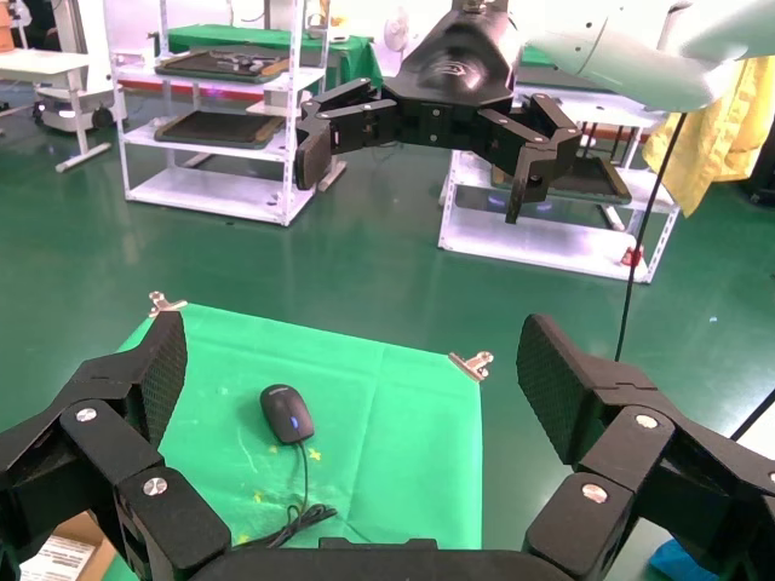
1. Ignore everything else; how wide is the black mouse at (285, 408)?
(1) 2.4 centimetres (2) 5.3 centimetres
(2)
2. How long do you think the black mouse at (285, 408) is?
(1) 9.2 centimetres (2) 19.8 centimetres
(1)
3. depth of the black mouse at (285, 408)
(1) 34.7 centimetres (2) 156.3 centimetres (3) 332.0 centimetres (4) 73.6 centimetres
(4)
